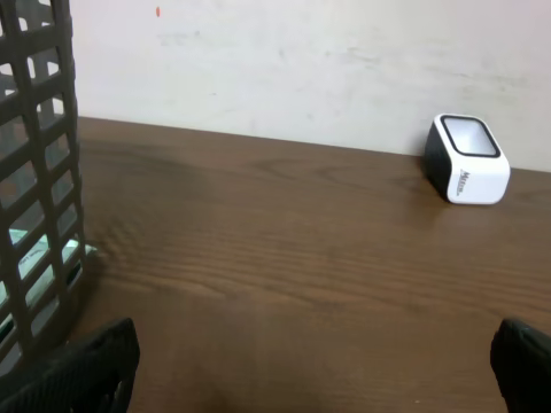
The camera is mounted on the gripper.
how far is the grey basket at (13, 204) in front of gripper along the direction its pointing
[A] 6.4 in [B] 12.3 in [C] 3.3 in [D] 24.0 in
C
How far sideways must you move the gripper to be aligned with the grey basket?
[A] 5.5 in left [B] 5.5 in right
A
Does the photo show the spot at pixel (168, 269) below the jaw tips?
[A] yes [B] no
B
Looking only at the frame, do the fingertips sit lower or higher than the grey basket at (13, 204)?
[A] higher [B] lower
B
